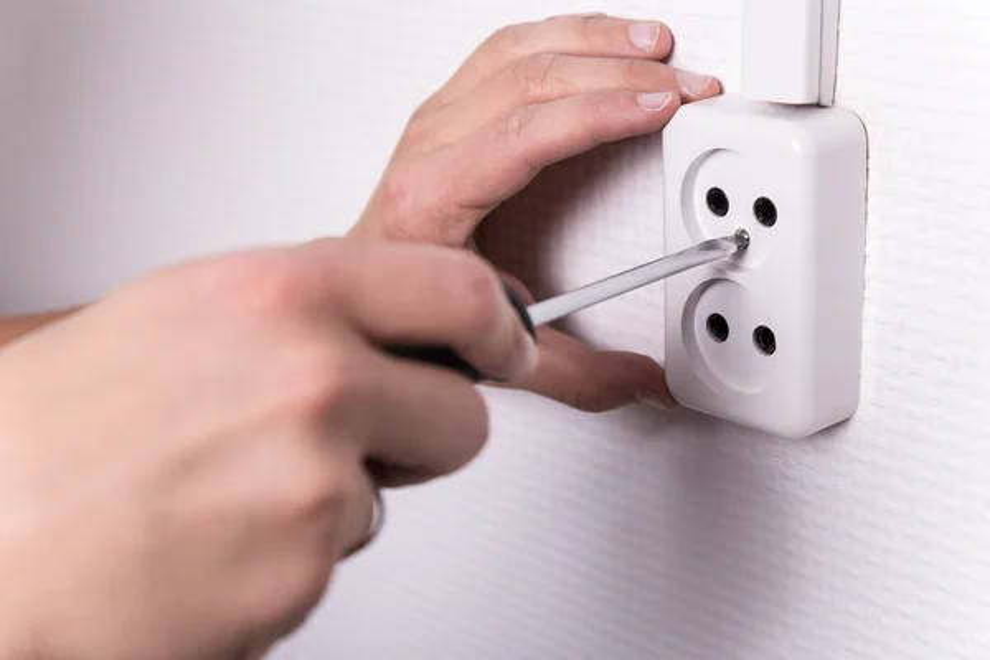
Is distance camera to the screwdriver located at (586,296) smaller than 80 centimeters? yep
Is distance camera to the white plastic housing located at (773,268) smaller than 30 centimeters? nope
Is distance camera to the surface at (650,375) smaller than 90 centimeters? yep
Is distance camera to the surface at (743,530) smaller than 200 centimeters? yep
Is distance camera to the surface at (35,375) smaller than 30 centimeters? nope
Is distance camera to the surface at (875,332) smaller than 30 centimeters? nope
